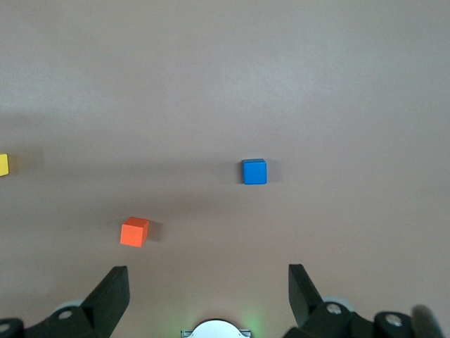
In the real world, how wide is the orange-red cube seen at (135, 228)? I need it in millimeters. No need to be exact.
57
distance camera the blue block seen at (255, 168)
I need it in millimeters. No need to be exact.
591
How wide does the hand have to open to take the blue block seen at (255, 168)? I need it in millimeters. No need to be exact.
50
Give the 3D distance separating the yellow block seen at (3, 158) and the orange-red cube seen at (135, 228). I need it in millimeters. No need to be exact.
358
